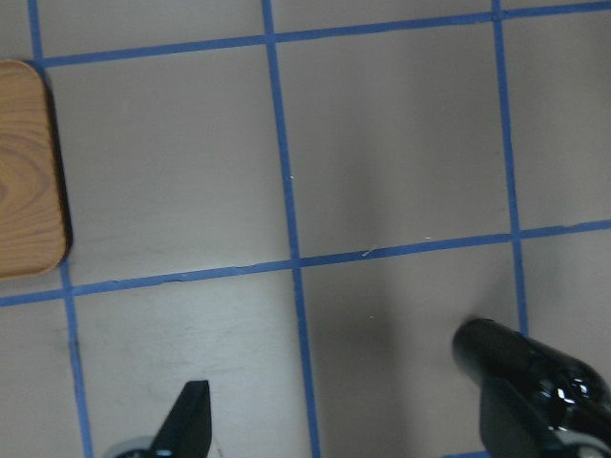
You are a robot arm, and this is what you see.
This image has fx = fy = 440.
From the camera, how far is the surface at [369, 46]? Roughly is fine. around 0.47 m
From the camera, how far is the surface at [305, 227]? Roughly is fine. around 0.48 m
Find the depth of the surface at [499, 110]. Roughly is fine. around 0.48 m
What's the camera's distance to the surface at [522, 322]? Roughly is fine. around 0.49 m
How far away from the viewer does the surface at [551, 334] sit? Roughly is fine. around 0.49 m
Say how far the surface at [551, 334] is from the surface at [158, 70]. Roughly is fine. around 0.52 m
